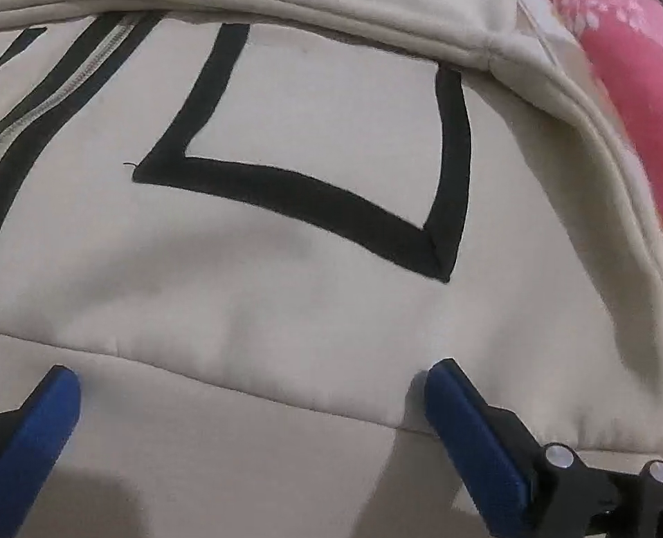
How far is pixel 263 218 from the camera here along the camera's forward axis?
0.412 ft

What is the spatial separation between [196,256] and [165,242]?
10 mm

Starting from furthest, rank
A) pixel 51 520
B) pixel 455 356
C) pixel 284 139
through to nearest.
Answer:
pixel 284 139 → pixel 455 356 → pixel 51 520

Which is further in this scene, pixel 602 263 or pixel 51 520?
pixel 602 263

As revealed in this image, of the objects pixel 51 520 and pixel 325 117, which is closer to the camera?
pixel 51 520

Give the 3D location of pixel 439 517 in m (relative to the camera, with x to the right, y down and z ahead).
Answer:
(0.033, 0.068, 0.101)

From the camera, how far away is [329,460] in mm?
104

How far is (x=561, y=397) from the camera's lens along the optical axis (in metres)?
0.117

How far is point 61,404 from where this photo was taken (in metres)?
0.087

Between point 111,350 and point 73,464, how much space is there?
0.035m

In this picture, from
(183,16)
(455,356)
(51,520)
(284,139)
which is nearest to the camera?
(51,520)

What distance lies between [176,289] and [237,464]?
0.167 feet

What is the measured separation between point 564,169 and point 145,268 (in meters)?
0.174

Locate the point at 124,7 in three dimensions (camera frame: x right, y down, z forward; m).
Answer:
(-0.108, -0.146, 0.182)

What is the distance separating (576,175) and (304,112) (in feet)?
0.398

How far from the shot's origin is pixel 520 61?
0.586ft

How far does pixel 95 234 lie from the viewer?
0.113 metres

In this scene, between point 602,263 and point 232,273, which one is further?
point 602,263

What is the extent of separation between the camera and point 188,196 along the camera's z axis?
0.403 ft

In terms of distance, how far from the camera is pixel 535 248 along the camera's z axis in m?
0.149

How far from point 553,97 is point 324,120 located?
10.9 centimetres

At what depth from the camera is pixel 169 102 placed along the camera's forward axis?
0.156 metres

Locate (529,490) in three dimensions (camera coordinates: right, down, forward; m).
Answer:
(0.042, 0.044, 0.070)
